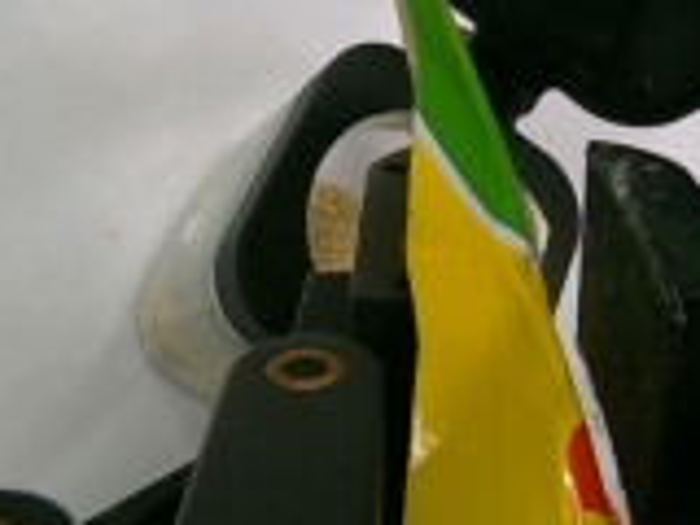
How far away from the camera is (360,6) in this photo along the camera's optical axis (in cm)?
30.8

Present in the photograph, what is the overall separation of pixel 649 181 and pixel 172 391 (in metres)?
0.185

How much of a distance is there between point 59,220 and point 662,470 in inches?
7.94

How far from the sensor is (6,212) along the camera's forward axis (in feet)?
0.817

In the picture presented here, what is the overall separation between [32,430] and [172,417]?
1.37 inches

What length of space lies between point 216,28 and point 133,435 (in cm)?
12.0

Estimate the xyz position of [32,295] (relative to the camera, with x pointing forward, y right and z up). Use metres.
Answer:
(0.248, -0.080, -0.008)

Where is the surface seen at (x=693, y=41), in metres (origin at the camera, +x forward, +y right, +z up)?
(0.195, 0.073, 0.047)

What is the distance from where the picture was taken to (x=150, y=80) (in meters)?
0.272

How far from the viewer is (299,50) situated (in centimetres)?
29.6

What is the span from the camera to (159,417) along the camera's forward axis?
25.7 centimetres

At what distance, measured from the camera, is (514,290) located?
8.8cm

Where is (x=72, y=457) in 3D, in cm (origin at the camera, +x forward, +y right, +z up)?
(24.5, -6.8, -4.8)

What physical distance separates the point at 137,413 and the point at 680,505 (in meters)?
0.190

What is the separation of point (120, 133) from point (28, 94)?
2.5 centimetres

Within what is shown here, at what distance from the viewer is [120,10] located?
0.272 meters

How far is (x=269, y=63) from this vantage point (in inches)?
11.42

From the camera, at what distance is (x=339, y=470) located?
0.213ft
